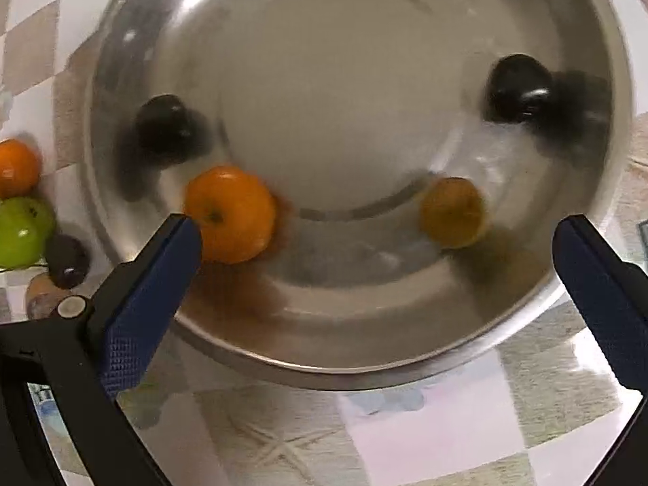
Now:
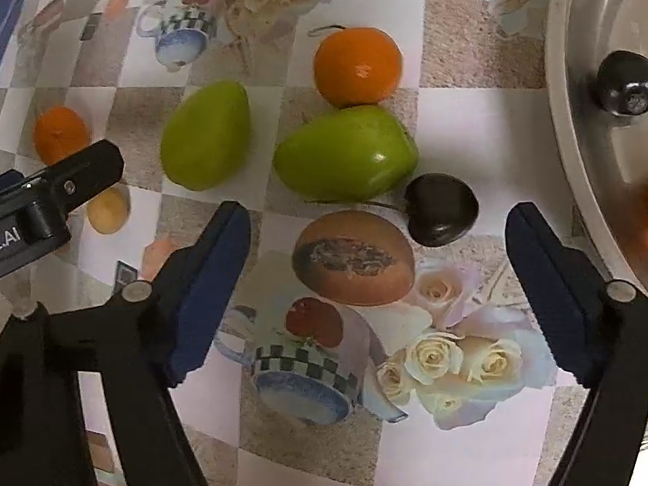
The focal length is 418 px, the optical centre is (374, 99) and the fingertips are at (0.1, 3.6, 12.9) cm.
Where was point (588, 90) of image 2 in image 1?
[140, 140]
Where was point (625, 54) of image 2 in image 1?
[153, 100]
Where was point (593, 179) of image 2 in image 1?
[127, 221]
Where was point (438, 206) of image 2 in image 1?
[58, 259]
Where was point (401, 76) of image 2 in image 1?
[42, 165]
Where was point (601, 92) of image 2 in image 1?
[145, 140]
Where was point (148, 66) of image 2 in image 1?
out of view
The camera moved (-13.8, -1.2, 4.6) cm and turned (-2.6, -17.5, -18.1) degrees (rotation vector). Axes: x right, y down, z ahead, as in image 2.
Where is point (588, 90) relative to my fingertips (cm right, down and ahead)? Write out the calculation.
In image 1: (140, 140)
Lens distortion: too large to triangulate
Estimated depth ≈ 14.9 cm
Right of the camera ≈ 8.4 cm
Down from the camera ≈ -0.4 cm
From the fingertips = (right, down, depth) - fingertips = (8.4, -0.4, 14.9) - (0.1, 3.6, 12.9) = (8.3, -4.0, 2.0) cm
Would the fingertips close on that exact spot? no
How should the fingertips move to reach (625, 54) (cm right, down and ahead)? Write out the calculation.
In image 1: (153, 100)
Lens distortion: too large to triangulate
Estimated depth ≈ 14.3 cm
Right of the camera ≈ 9.9 cm
Down from the camera ≈ -1.8 cm
From the fingertips = (right, down, depth) - fingertips = (9.9, -1.8, 14.3) - (0.1, 3.6, 12.9) = (9.8, -5.4, 1.4) cm
Would the fingertips close on that exact spot? no
